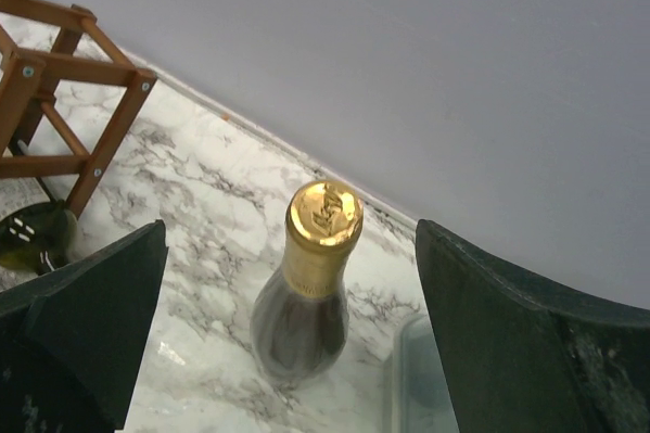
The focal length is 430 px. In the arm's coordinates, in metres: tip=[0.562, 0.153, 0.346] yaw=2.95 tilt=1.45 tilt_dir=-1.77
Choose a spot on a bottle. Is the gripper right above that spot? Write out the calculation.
Bottle: pixel (298, 325)
Going straight down, the gripper lands at: (287, 253)
Offset right in the picture ≈ 0.010 m
Offset up in the picture ≈ -0.004 m
Picture right, in the arm's axes = (cos(yaw), sin(yaw)) = (cos(2.95), sin(2.95)) = (-0.982, 0.190)
Picture up, in the arm's axes = (-sin(yaw), cos(yaw)) = (-0.190, -0.982)
Move = offset right · picture right + offset up · picture up = 0.010 · (-0.982, 0.190) + (-0.004) · (-0.190, -0.982) = (-0.009, 0.006) m
Goal = tip + move = (0.562, 0.153) + (-0.009, 0.006) = (0.553, 0.159) m
Distance to move = √((-0.009)² + 0.006²) = 0.011 m
Lined up (within 0.02 m)? 0.011 < 0.02, so yes
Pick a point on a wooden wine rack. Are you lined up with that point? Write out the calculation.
Wooden wine rack: pixel (16, 106)
Going straight down, the gripper lands at: (287, 253)
Offset right in the picture ≈ -0.204 m
Offset up in the picture ≈ 0.155 m
Picture right, in the arm's axes = (cos(yaw), sin(yaw)) = (cos(2.95), sin(2.95)) = (-0.982, 0.190)
Picture up, in the arm's axes = (-sin(yaw), cos(yaw)) = (-0.190, -0.982)
Move = offset right · picture right + offset up · picture up = -0.204 · (-0.982, 0.190) + 0.155 · (-0.190, -0.982) = (0.171, -0.191) m
Goal = tip + move = (0.562, 0.153) + (0.171, -0.191) = (0.733, -0.038) m
Distance to move = √(0.171² + (-0.191)²) = 0.256 m
Lined up (within 0.02 m)? 0.256 ≥ 0.02, so no
